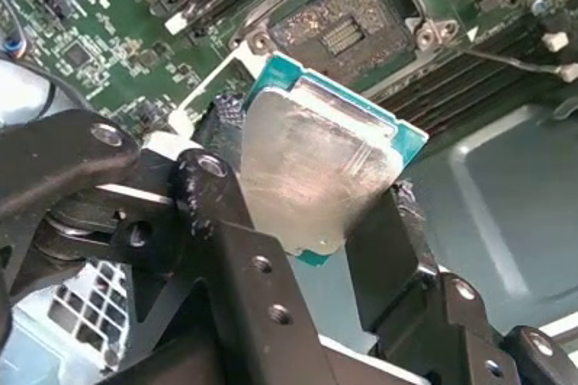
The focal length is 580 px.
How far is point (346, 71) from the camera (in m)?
0.31
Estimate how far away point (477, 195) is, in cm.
29.7
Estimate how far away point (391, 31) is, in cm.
29.3
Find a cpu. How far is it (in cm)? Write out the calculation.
Position in the image: (315, 159)
Edges: (243, 127), (372, 201)
Size in the image = √((372 − 243)² + (201 − 127)²) = 149 px
True size ≈ 3.9 cm
Depth = focal length × true size / size in the image = 580 × 3.9 / 149 = 15.2 cm
